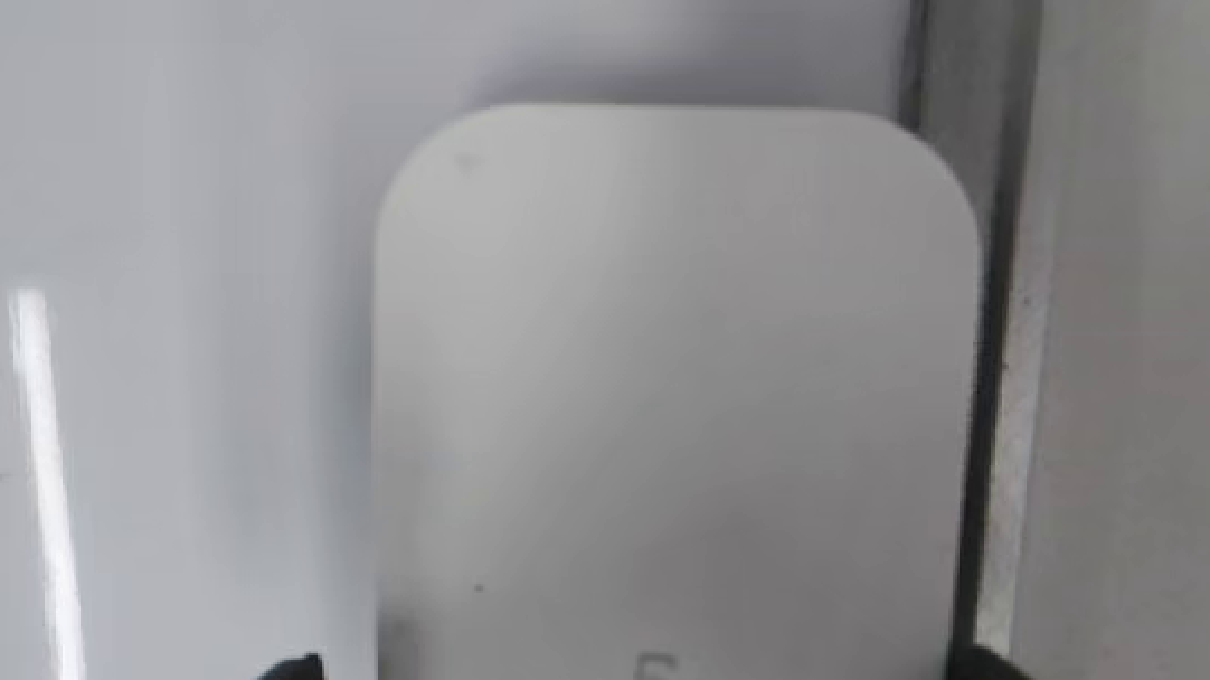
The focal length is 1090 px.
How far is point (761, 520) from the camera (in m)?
0.11
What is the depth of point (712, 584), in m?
0.11
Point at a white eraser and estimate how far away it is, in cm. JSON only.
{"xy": [669, 448], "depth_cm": 11.0}
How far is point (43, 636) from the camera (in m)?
0.16
